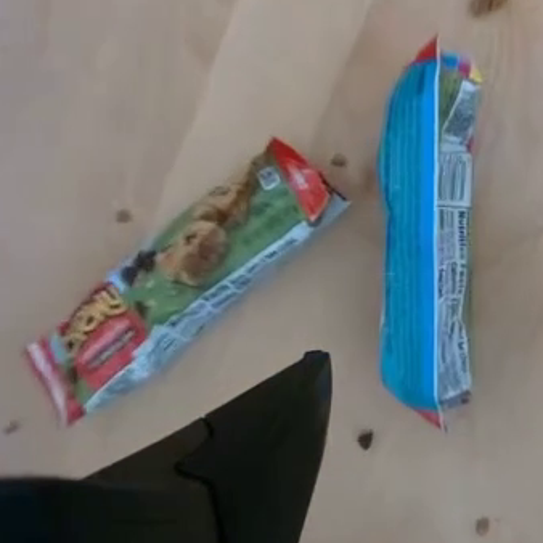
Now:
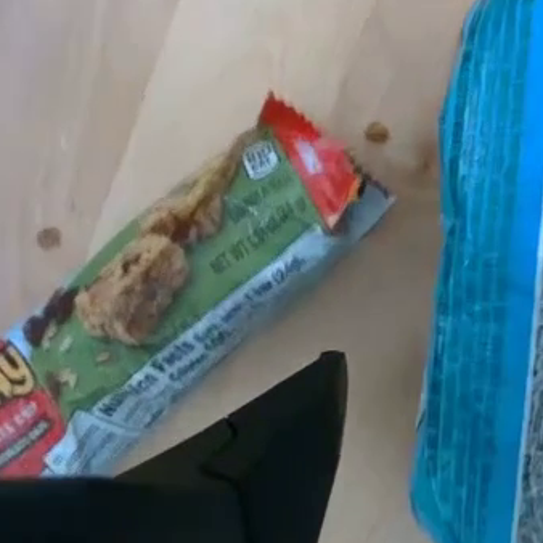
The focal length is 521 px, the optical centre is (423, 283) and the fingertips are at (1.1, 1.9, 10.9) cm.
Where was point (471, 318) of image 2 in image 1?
[402, 267]
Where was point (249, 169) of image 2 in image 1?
[263, 184]
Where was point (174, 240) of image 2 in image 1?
[218, 224]
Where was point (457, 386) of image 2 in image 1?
[399, 304]
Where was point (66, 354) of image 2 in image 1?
[150, 290]
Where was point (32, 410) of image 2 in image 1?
[126, 323]
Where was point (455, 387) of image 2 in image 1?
[398, 305]
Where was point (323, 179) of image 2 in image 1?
[308, 193]
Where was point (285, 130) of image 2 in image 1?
[283, 161]
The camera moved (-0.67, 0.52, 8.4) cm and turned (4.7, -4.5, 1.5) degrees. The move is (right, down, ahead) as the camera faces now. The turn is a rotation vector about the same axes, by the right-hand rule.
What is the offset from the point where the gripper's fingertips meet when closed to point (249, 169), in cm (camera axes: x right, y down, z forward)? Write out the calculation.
Same point in image 1: (263, 184)
Lens distortion: small
Without the rotation = (263, 184) rotated by (-4.7, 4.5, -1.5) degrees = (307, 233)
Disparity in y = 233 - 169 = 64 px
Pixels from centre = 233 - 283 = -50 px
Depth = (focal length × move down - pixels from centre × move ahead) / disparity = (521 × 0.52 - (-50) × 8.4) / 64 = (270.92 - (-420)) / 64 = 690.92 / 64 = 10.8 cm
Right of the camera = (x - centre x) × depth / focal length = (249 - 423) × 10.8 / 521 = -3.6 cm
Down from the camera = (y - centre y) × depth / focal length = (169 - 283) × 10.8 / 521 = -2.4 cm
Offset = (right, down, depth) - fingertips = (-3.6, -2.4, 10.8) - (1.1, 1.9, 10.9) = (-4.7, -4.3, -0.1) cm
Between the fingers? no
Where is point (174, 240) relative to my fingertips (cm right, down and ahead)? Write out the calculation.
Same point in image 1: (218, 224)
Lens distortion: small
Without the rotation = (218, 224) rotated by (-4.7, 4.5, -1.5) degrees = (264, 273)
Disparity in x = 264 - 174 = 90 px
Pixels from centre = 264 - 423 = -159 px
Depth = (focal length × move right - pixels from centre × move ahead) / disparity = (521 × (-0.67) - (-159) × 8.4) / 90 = (-349.07 - (-1335.6)) / 90 = 986.53 / 90 = 11.0 cm
Right of the camera = (x - centre x) × depth / focal length = (174 - 423) × 11.0 / 521 = -5.3 cm
Down from the camera = (y - centre y) × depth / focal length = (240 - 283) × 11.0 / 521 = -0.9 cm
Offset = (right, down, depth) - fingertips = (-5.3, -0.9, 11.0) - (1.1, 1.9, 10.9) = (-6.4, -2.8, 0.1) cm
Between the fingers? no
